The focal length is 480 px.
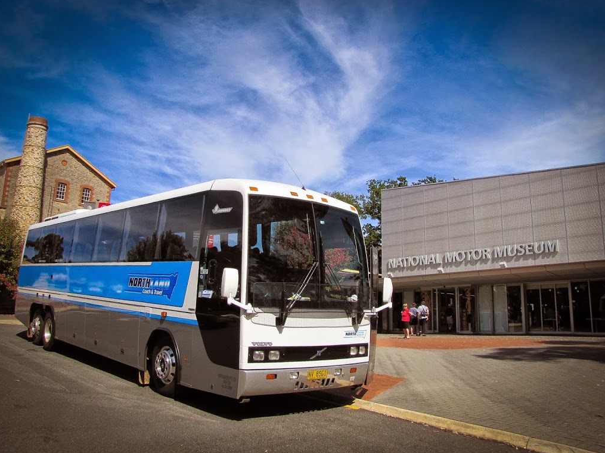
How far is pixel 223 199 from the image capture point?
22.3ft

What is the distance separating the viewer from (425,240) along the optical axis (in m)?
28.5

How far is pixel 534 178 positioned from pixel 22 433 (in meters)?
24.7

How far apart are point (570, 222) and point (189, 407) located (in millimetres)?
21911

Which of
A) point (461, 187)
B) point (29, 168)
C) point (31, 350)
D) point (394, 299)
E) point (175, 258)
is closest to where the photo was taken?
point (175, 258)

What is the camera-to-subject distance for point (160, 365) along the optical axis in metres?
7.62

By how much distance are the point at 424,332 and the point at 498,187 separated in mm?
8777

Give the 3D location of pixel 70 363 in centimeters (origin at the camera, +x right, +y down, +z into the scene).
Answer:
(-507, 299, 1041)

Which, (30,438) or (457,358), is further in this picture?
(457,358)

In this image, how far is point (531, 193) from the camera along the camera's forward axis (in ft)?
80.4

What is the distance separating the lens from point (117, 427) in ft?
18.5

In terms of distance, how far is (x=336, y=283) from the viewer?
274 inches

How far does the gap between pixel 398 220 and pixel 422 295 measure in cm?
523

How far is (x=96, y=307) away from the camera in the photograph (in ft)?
31.9

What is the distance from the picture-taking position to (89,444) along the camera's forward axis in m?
5.00

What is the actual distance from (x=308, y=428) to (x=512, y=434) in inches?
97.6

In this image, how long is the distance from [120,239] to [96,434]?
4499mm

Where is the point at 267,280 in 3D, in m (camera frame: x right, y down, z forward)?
(-0.46, 0.70, 6.24)

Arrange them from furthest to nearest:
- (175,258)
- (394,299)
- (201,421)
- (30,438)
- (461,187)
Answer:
(394,299) → (461,187) → (175,258) → (201,421) → (30,438)

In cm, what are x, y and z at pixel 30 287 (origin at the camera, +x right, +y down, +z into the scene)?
(-767, 171, 1344)

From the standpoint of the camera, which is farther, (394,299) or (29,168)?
(29,168)

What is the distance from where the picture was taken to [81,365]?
33.5 feet

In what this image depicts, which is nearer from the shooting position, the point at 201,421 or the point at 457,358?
the point at 201,421
